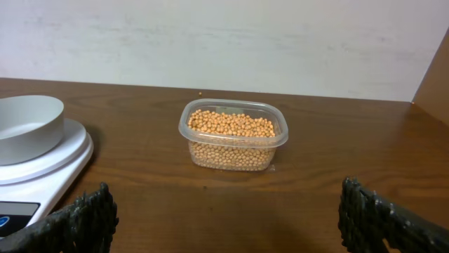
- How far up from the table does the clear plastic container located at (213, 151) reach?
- It stands 0.07 metres high.
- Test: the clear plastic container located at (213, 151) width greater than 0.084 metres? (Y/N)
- Y.
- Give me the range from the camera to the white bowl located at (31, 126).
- The depth is 0.34 metres.
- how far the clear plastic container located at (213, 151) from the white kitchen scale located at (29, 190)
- They're about 0.23 metres apart.
